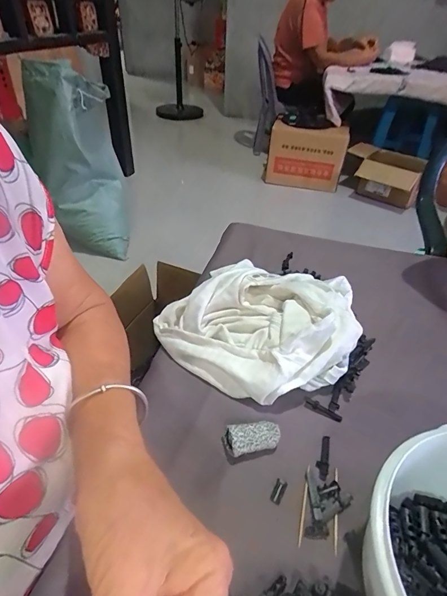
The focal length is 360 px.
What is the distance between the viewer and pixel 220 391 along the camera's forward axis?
35.1 cm

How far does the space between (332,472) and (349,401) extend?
0.077 m

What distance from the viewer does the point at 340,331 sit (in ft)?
1.160

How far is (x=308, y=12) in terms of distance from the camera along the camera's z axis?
5.774 ft

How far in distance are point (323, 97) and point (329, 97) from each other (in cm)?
4.0

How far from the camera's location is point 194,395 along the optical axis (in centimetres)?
35.2

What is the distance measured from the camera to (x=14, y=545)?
0.204 metres

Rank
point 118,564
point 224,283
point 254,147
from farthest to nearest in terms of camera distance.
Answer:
point 254,147
point 224,283
point 118,564

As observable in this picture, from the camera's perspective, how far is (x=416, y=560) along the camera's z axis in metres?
0.229

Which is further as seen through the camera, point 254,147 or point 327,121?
point 254,147

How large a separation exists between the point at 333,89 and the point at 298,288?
6.266ft

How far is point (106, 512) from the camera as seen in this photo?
0.166 metres

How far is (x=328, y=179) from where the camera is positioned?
189.1 centimetres

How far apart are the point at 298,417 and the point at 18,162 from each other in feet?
0.981

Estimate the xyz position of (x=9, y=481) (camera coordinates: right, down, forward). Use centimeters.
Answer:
(-11.3, 9.7, 18.8)

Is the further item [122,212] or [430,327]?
[122,212]

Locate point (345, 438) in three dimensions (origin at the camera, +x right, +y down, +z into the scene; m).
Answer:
(0.109, 0.126, 0.319)

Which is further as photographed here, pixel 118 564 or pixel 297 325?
pixel 297 325

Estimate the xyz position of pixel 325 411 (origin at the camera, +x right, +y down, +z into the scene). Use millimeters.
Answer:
(96, 107, 335)

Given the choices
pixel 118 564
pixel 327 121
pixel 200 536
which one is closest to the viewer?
pixel 118 564

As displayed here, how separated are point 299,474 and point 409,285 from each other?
32.0cm

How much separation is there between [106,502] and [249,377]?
18.5 centimetres

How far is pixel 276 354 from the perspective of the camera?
0.333 meters
